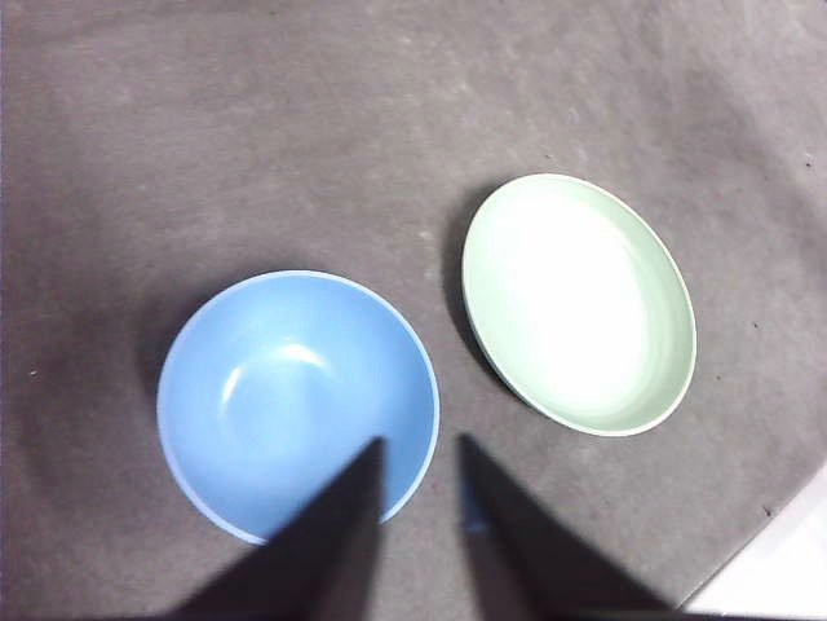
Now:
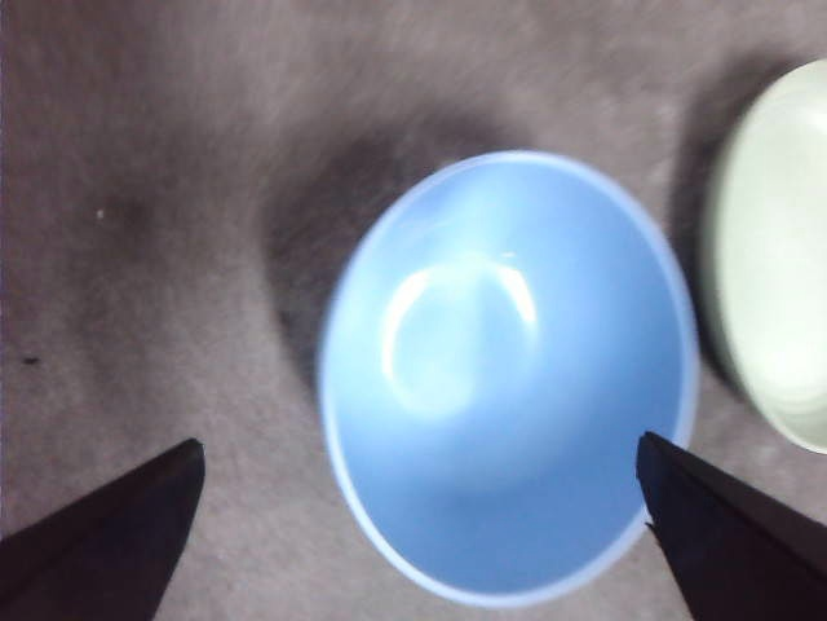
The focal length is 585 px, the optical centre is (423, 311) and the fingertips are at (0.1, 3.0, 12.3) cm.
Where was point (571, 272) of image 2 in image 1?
[352, 343]
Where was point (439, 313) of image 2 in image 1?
[262, 388]
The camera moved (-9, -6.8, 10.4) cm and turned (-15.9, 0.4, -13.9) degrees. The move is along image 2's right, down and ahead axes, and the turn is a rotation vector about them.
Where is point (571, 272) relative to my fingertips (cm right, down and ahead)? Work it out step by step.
In image 1: (352, 343)
Lens distortion: small
Without the rotation = (352, 343) rotated by (15.9, -0.4, 13.9) degrees = (360, 161)
Shift in x = 360 - 571 = -211 px
Pixels from centre = 360 - 423 = -63 px
Depth = (focal length · move right - pixels from centre · move ahead) / shift = (585 · (-9) - (-63) · 10.4) / (-211) = (-5265 - (-655.2)) / (-211) = -4609.8 / (-211) = 21.8 cm
Right of the camera = (x - centre x) · depth / focal length = (571 - 423) · 21.8 / 585 = 5.5 cm
Down from the camera = (y - centre y) · depth / focal length = (272 - 311) · 21.8 / 585 = -1.5 cm
From the fingertips = (right, down, depth) - fingertips = (5.5, -1.5, 21.8) - (0.1, 3.0, 12.3) = (5.4, -4.5, 9.5) cm
Between the fingers? no
